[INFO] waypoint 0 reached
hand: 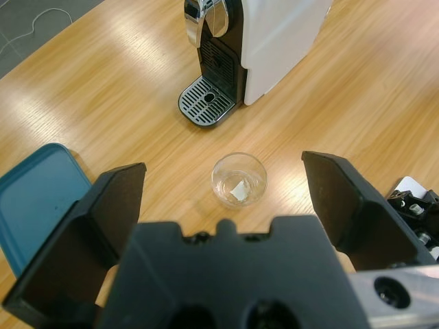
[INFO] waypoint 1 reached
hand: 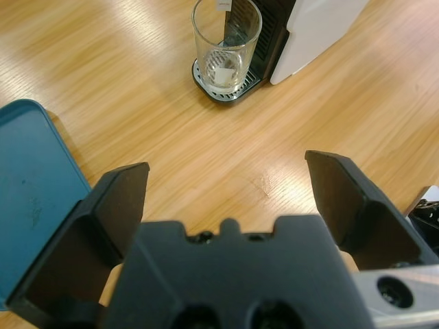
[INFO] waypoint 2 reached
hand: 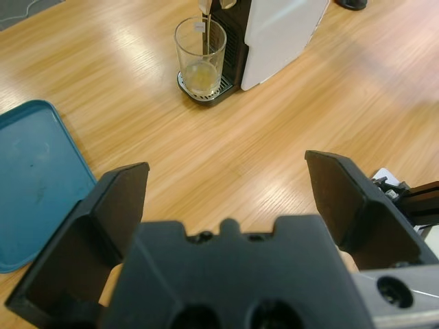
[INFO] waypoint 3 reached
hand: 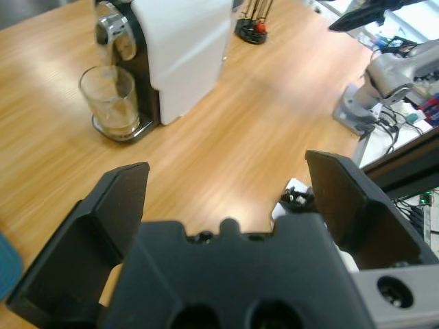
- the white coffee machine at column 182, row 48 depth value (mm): 296
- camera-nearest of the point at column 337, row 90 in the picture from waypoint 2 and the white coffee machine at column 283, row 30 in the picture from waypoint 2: white coffee machine at column 283, row 30 in the picture from waypoint 2
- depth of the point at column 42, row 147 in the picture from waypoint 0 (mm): 347
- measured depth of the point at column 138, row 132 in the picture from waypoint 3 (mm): 367
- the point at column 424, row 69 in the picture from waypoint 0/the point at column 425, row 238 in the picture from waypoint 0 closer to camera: point at column 425, row 238 in the picture from waypoint 0
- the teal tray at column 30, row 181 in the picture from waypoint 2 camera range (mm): 300
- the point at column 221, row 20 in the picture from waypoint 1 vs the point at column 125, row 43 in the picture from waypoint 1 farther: point at column 125, row 43 in the picture from waypoint 1
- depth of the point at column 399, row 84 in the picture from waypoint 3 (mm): 425
